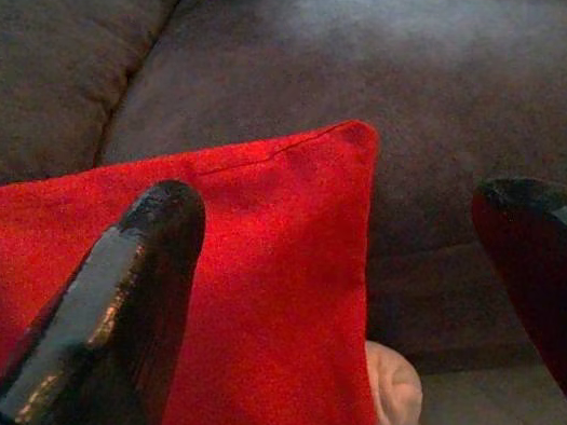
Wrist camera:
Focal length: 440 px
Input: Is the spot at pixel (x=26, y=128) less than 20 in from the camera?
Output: yes
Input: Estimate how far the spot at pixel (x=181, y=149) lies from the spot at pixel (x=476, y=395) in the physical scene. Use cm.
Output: 52.2
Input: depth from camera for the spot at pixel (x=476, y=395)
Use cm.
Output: 59.2
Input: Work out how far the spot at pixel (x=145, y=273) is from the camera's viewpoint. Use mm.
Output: 67
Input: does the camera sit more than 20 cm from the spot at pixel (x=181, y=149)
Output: yes
